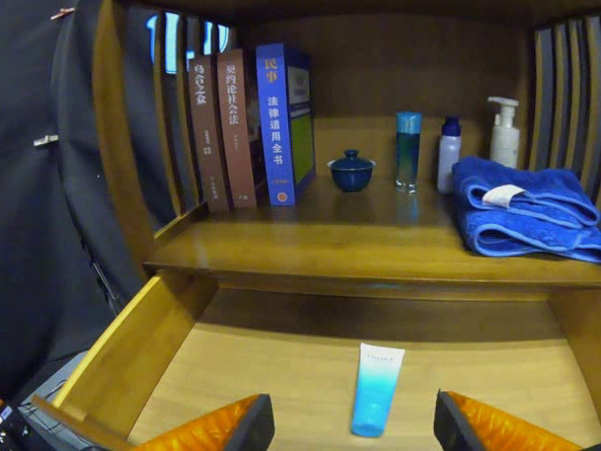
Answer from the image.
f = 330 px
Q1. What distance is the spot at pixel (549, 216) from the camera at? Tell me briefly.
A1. About 319 mm.

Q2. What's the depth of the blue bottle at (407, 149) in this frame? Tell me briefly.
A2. Estimated at 518 mm.

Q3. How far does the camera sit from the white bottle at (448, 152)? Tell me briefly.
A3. Maybe 508 mm.

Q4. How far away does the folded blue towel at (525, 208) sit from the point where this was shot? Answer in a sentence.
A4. The depth is 333 mm.

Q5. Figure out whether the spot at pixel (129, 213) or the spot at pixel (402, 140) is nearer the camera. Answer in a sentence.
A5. That's the spot at pixel (129, 213).

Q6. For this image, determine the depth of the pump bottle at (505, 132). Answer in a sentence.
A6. The pump bottle at (505, 132) sits about 466 mm away.

